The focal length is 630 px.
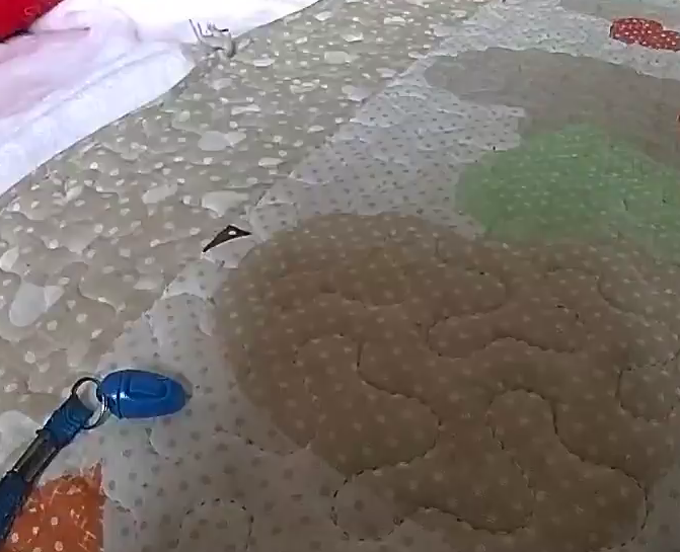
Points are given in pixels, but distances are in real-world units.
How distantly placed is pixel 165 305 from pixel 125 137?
11.4cm

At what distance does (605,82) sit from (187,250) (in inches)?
7.88

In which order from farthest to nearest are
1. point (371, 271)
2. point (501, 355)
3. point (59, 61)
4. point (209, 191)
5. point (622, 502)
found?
1. point (59, 61)
2. point (209, 191)
3. point (371, 271)
4. point (501, 355)
5. point (622, 502)

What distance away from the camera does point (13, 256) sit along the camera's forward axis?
187 millimetres

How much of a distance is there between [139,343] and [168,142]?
0.362ft

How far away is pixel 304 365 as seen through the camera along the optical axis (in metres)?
0.138

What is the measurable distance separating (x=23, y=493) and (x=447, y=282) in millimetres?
112

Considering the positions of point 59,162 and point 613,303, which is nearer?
point 613,303

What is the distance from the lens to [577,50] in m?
0.291

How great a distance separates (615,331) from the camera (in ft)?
0.454

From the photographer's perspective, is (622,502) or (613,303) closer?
(622,502)

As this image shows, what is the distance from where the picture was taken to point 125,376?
0.427ft

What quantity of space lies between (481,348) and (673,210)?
0.305 feet

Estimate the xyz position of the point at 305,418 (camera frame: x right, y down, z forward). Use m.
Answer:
(-0.007, 0.029, 0.126)

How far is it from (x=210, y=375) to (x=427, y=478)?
0.055 metres

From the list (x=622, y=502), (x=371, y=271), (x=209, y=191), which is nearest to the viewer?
(x=622, y=502)

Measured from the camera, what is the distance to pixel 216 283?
0.164 meters

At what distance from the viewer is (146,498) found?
4.46 inches

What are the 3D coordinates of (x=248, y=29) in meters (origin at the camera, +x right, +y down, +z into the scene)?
(-0.053, -0.142, 0.335)

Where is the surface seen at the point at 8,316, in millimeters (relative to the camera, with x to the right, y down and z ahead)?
(-97, 7, 164)

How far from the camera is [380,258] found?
0.166 m

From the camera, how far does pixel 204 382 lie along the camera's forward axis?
13.7 cm

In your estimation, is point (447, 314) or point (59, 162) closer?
point (447, 314)
